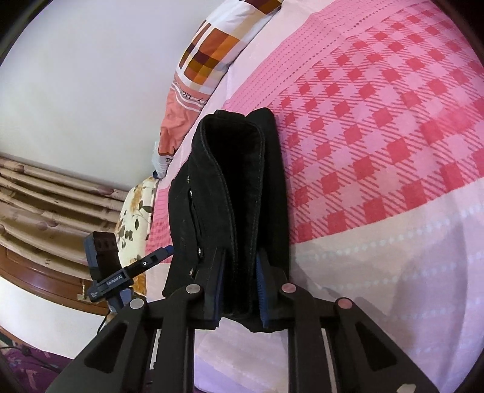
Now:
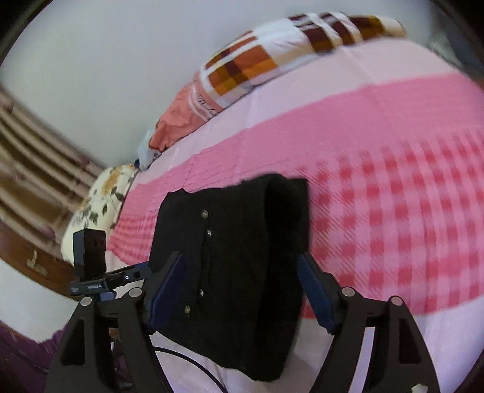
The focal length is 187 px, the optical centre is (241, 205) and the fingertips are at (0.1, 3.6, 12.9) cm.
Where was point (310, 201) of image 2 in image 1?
[280, 127]
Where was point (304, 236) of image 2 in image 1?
[277, 160]
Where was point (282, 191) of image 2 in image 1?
[235, 126]
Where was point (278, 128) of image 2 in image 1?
[249, 87]
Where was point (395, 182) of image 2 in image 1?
[351, 71]
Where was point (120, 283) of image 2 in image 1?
[139, 270]
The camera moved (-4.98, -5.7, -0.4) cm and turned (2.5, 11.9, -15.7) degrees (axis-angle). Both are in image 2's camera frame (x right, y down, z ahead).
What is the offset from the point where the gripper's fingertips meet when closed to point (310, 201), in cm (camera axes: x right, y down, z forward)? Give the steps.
Same point in image 1: (280, 127)
Lens distortion: too large to triangulate
Depth by eye: about 18.2 cm
Right of the camera: about 7.0 cm
Down from the camera: about -0.4 cm
Offset = (right, down, depth) - fingertips = (7.0, -0.4, 18.2) - (0.1, 3.6, 12.9) = (6.9, -4.0, 5.3) cm
Between the fingers? no
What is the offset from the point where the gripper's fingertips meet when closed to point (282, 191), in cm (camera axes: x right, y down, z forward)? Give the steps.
Same point in image 1: (235, 126)
Lens distortion: too large to triangulate
Depth by eye: about 16.1 cm
Right of the camera = (x - centre x) * depth / focal length = (282 - 241) * 16.1 / 187 = 3.5 cm
Down from the camera = (y - centre y) * depth / focal length = (191 - 205) * 16.1 / 187 = -1.2 cm
Offset = (right, down, depth) - fingertips = (3.5, -1.2, 16.1) - (0.1, 3.6, 12.9) = (3.4, -4.8, 3.2) cm
Between the fingers? no
